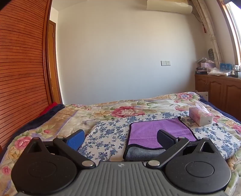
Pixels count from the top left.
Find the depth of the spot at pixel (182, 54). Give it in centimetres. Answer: about 167.0 cm
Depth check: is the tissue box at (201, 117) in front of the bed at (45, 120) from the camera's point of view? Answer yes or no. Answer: yes
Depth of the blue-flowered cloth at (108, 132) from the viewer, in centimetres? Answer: about 55.3 cm
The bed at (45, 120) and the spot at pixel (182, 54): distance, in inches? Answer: about 85.8 in
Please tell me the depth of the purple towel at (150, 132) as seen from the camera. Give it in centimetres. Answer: about 50.2 cm
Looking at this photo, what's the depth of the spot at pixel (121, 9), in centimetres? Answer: about 150.0 cm
